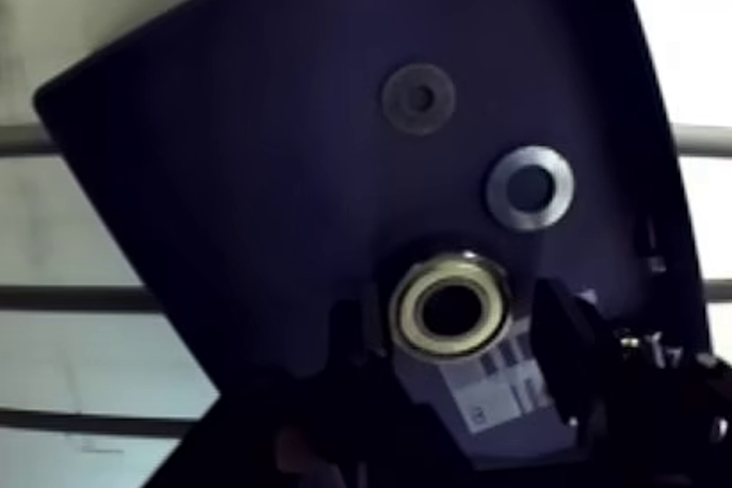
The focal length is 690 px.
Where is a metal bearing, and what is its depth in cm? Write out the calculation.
Pixel: (535, 162)
Edge pixels: (499, 219), (561, 157)
Size in pixels = sqrt((561 - 499)^2 + (219 - 157)^2) = 88 px
Actual size ≈ 2.3 cm
Depth = focal length * actual size / size in pixels = 690 * 2.3 / 88 = 18.0 cm
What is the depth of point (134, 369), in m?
0.204
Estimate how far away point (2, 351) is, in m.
0.201
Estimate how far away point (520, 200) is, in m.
0.172
